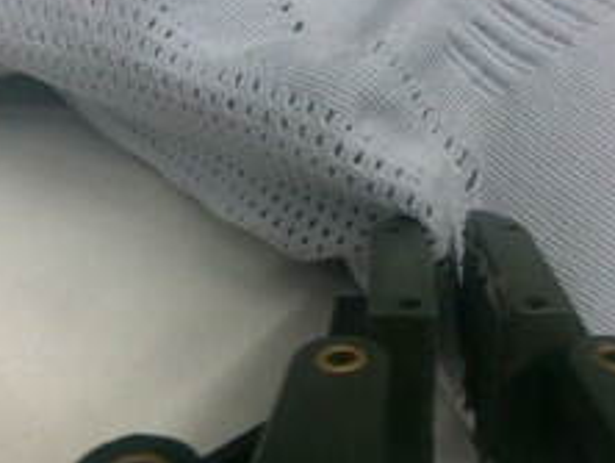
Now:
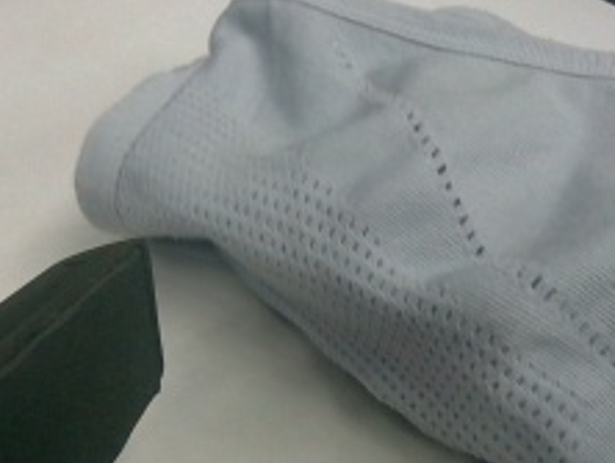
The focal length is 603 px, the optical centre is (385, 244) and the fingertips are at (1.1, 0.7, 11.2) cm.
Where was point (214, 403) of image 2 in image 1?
[62, 273]
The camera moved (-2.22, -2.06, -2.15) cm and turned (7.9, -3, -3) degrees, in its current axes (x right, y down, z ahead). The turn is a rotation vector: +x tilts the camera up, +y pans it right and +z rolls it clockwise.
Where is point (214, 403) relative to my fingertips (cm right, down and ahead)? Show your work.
Match in image 1: (62, 273)
Lens distortion: small
Corrected for the turn = (62, 273) rotated by (-7.9, 3, 3) degrees = (94, 339)
Parallax in x = 94 − 214 = -120 px
Pixels from centre = 94 − 385 = -291 px
Depth = (focal length × move right − pixels from centre × move ahead) ÷ parallax = (603 × (-2.22) − (-291) × (-2.15)) ÷ (-120) = (-1338.66 − 625.65) ÷ (-120) = -1964.31 ÷ (-120) = 16.4 cm
Right of the camera = (x − centre x) × depth ÷ focal length = (214 − 385) × 16.4 ÷ 603 = -4.7 cm
Down from the camera = (y − centre y) × depth ÷ focal length = (403 − 244) × 16.4 ÷ 603 = 4.3 cm
From the fingertips = (right, down, depth) − fingertips = (-4.7, 4.3, 16.4) − (1.1, 0.7, 11.2) = (-5.8, 3.6, 5.2) cm
Between the fingers? no
